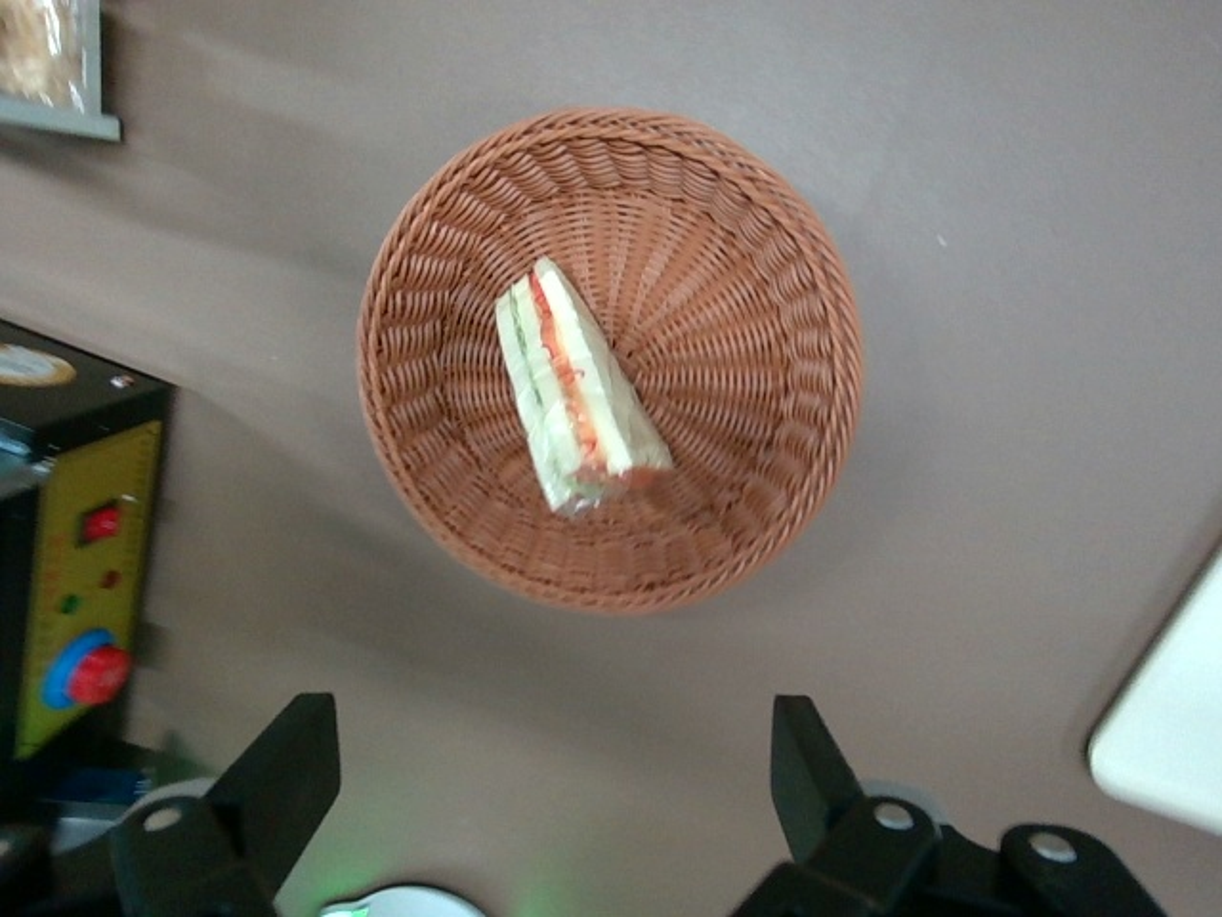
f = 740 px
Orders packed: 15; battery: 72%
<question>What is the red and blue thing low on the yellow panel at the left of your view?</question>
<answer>A round push button or knob</answer>
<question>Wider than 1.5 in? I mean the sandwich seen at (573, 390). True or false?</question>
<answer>True</answer>
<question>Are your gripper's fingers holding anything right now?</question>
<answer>No, nothing.</answer>
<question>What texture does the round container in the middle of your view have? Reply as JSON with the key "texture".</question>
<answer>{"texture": "woven"}</answer>
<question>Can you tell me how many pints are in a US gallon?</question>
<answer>8 pints</answer>
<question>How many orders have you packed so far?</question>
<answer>I have packed 15 orders so far.</answer>
